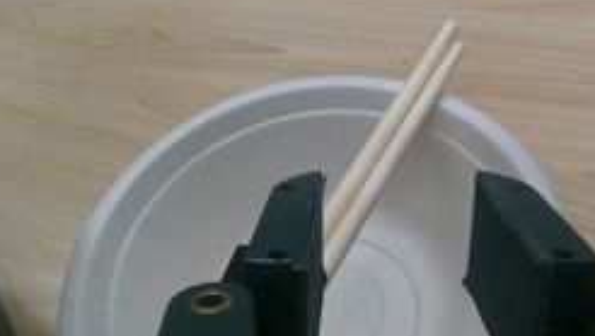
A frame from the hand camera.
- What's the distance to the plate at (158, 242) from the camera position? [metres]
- 0.179 m
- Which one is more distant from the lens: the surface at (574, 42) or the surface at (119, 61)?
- the surface at (119, 61)
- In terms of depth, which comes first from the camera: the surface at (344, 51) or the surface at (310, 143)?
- the surface at (310, 143)
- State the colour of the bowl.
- The bowl is white.
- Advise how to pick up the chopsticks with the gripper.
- Close the jaws gently across both sticks at once so they stay together and don't roll or snap.
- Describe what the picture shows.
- Two dark gripper jaws are over a round white bowl on a light wood-grain surface, with a pair of pale wooden chopsticks resting across the bowl's rim.
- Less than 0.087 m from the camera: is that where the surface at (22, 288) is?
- no
